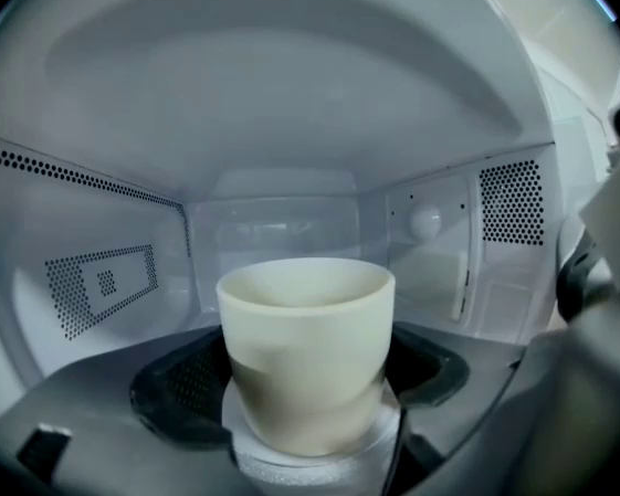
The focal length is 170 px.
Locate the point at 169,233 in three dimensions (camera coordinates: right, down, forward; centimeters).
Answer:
(-19.3, -1.8, 18.8)

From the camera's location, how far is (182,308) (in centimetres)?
20.1

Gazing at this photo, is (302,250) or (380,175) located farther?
(302,250)

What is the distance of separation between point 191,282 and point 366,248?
0.287 metres

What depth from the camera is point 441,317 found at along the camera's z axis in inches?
5.48

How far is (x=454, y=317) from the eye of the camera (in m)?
0.125

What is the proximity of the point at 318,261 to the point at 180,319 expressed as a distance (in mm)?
225

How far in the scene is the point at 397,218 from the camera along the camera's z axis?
19.6 cm

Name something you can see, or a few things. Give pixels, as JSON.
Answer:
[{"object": "cream cup", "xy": [304, 355]}]

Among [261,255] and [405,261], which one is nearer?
[405,261]

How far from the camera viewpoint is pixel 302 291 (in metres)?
0.099

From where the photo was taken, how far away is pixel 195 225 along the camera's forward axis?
0.224 meters

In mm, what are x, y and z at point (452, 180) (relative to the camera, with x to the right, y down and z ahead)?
(130, -60, 118)

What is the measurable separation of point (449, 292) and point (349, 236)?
0.178 m

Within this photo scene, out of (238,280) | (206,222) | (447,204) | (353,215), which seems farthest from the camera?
(353,215)

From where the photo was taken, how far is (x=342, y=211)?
27.6cm

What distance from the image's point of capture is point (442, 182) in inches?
5.05
